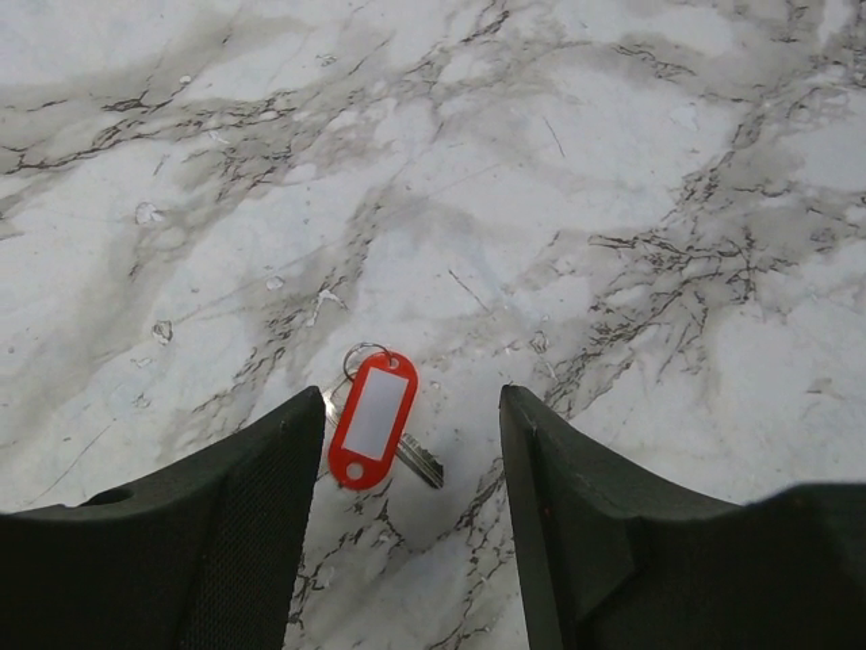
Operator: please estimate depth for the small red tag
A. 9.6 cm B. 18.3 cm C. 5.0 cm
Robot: B
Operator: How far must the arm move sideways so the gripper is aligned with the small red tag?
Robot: left by 1.9 cm
